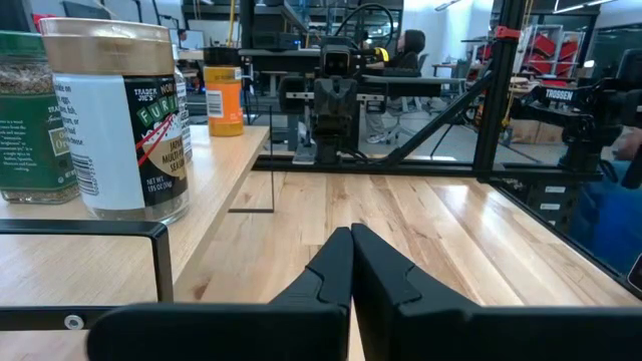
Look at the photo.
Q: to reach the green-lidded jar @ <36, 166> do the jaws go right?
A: no
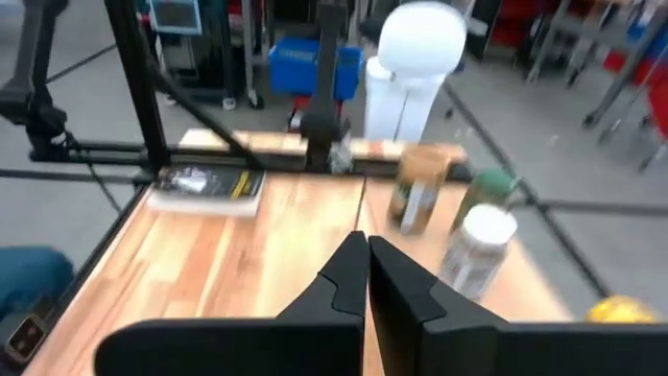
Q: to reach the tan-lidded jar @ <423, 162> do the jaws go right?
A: yes
